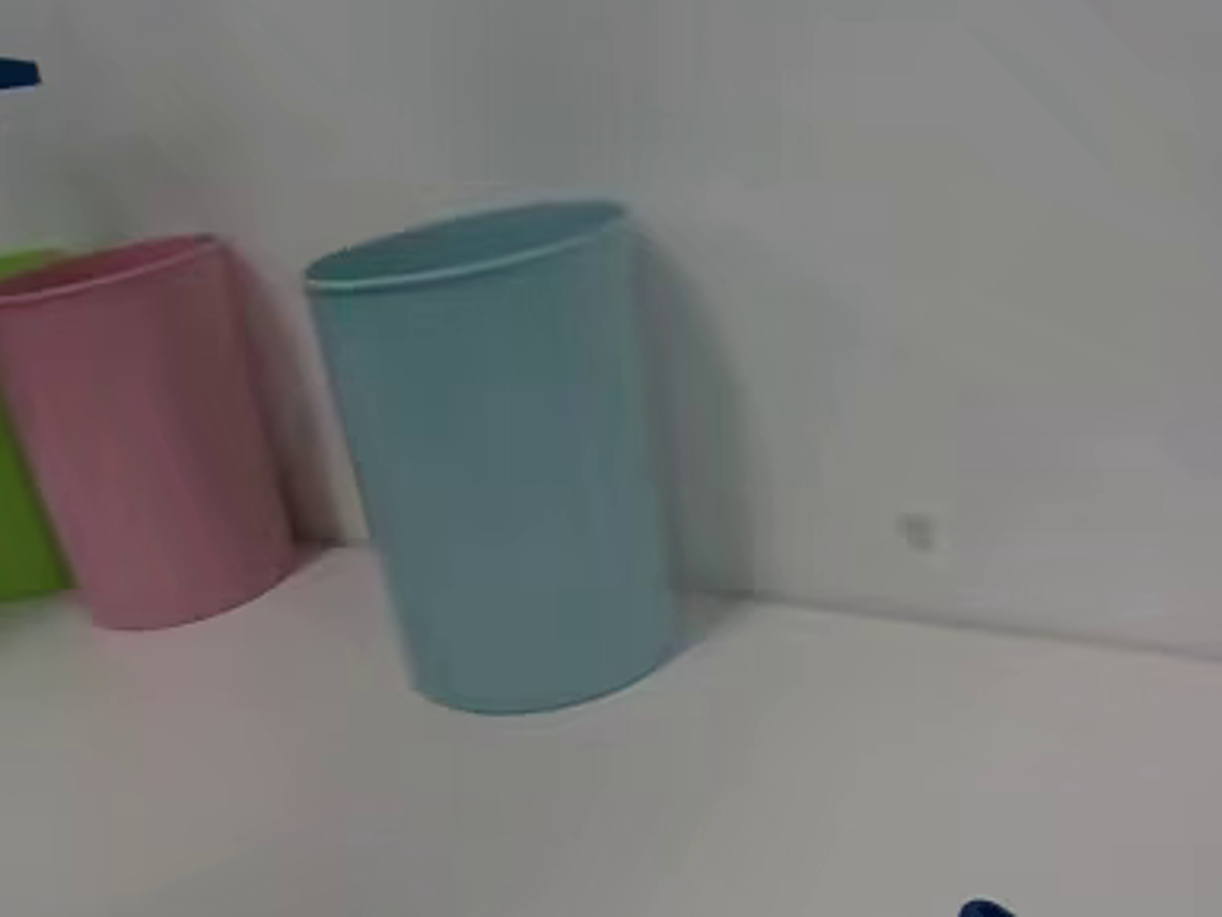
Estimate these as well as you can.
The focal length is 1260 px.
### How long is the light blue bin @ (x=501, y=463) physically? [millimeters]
~254 mm

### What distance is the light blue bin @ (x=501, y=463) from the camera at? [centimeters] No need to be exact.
~53 cm

